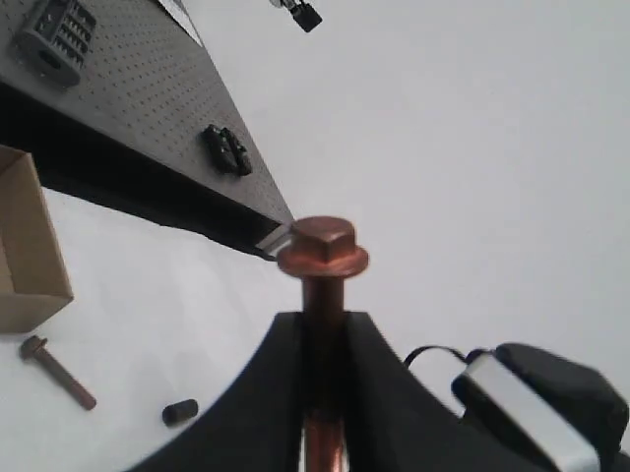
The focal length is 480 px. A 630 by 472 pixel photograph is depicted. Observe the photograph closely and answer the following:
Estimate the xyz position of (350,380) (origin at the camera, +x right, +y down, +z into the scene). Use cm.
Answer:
(0.7, 3.2, 9.5)

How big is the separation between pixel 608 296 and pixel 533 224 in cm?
14.6

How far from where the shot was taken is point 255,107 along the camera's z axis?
1.103m

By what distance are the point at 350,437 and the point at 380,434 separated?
1.31 inches

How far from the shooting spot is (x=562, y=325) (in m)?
0.727

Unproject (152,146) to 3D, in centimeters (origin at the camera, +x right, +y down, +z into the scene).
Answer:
(-21.0, -8.8, 62.6)

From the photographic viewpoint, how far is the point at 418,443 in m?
0.065

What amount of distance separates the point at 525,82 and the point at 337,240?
84.9cm

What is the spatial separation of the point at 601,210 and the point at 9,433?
77.0 centimetres

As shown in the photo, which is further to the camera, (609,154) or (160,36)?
(160,36)

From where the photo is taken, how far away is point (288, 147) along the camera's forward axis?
103.8 cm

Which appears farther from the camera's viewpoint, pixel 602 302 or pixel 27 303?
pixel 602 302

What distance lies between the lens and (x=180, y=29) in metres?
1.109

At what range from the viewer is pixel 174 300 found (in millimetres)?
575

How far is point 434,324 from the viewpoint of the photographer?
81.7cm

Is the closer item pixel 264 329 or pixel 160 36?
pixel 264 329

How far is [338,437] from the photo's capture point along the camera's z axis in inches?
4.34
